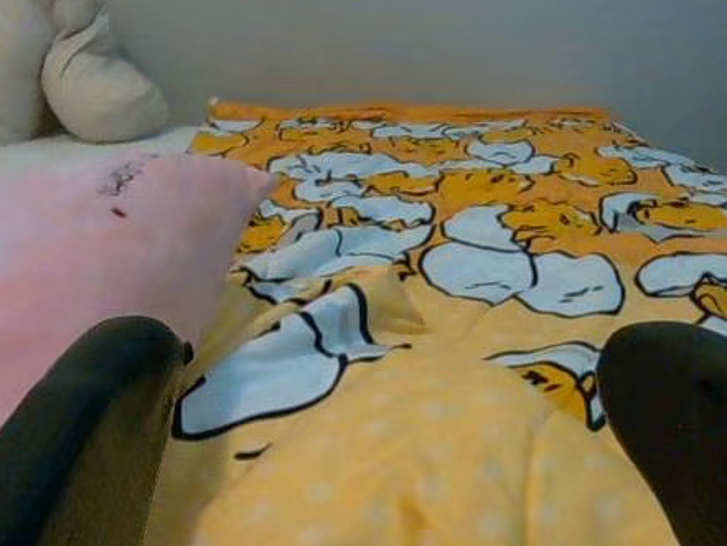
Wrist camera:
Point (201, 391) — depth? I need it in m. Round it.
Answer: Approx. 0.39 m.
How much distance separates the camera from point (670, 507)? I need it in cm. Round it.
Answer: Approx. 9 cm.
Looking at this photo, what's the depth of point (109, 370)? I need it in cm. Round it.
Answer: Approx. 8 cm.
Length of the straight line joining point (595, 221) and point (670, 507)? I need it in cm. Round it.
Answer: Approx. 71 cm.
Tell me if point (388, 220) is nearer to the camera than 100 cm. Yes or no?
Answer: Yes.
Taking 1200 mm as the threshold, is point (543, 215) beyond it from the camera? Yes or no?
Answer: No.
